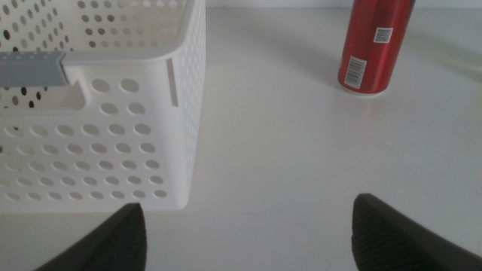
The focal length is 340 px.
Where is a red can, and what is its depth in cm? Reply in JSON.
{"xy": [373, 45], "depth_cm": 33.0}
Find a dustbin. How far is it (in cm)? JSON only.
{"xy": [99, 105], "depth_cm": 20.3}
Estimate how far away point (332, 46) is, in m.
0.478
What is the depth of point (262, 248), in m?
0.237
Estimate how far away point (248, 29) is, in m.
0.519
